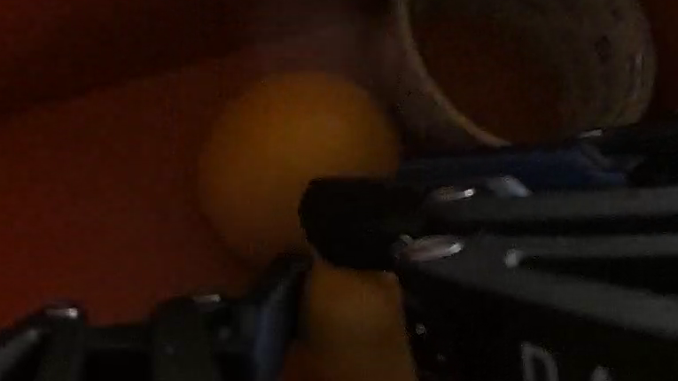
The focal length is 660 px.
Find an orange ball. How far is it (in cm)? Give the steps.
Location: (296, 128)
Opposite edges: (212, 225), (364, 91)
Size in pixels = √((364 - 212)² + (225 - 91)²) = 203 px
Actual size ≈ 5.4 cm
Distance from the camera = focal length · actual size / size in pixels = 660 · 5.4 / 203 = 17.6 cm
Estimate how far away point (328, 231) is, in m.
0.125
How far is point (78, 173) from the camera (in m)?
0.200
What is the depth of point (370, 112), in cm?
17.5
